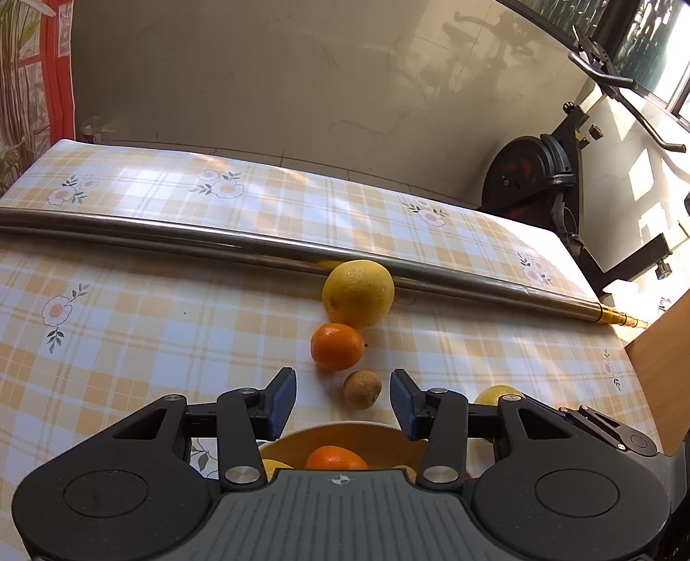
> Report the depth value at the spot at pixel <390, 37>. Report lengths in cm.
It's about 103.6 centimetres away.
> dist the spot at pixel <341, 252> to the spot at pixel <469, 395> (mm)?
It comes to 173 millimetres.
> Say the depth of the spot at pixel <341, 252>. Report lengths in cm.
Depth: 30.3 centimetres.
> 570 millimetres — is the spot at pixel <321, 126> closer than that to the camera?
nope
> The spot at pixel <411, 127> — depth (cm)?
It's about 133.0 centimetres away.
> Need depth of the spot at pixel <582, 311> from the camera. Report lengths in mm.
I'd estimate 388 millimetres.
